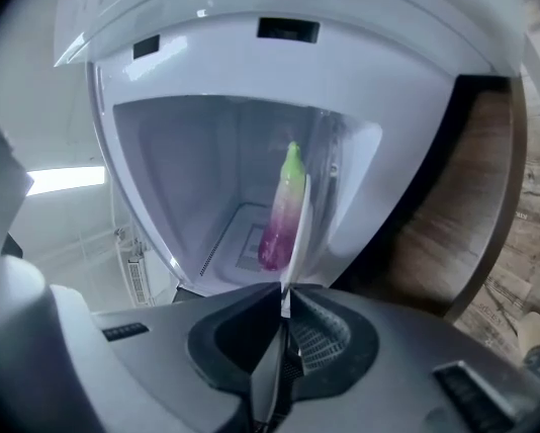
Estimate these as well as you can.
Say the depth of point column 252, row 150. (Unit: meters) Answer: 0.331 m
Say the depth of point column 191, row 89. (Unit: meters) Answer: 0.059 m
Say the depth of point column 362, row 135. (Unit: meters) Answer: 0.069 m
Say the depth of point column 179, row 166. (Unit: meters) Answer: 0.168 m
